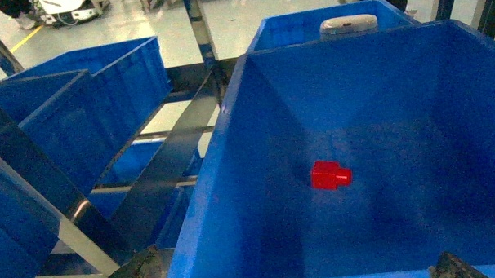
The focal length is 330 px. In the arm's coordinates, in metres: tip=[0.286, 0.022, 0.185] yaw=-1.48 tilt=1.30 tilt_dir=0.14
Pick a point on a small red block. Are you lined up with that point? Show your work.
Small red block: at (331, 175)
Going straight down, the gripper lands: below the image
Gap right in the image ≈ 0.033 m
Gap up in the image ≈ 0.301 m
Image right, in the arm's axes = (cos(yaw), sin(yaw)) = (cos(-1.48), sin(-1.48)) = (0.091, -0.996)
Image up, in the arm's axes = (-sin(yaw), cos(yaw)) = (0.996, 0.091)
Move = gap right * image right + gap up * image up = 0.033 * (0.091, -0.996) + 0.301 * (0.996, 0.091) = (0.303, -0.005) m
Target = tip + move = (0.286, 0.022) + (0.303, -0.005) = (0.589, 0.017) m
Distance to move = sqrt(0.303^2 + (-0.005)^2) = 0.303 m
Lined up (within 0.02 m)? 0.303 >= 0.02, so no
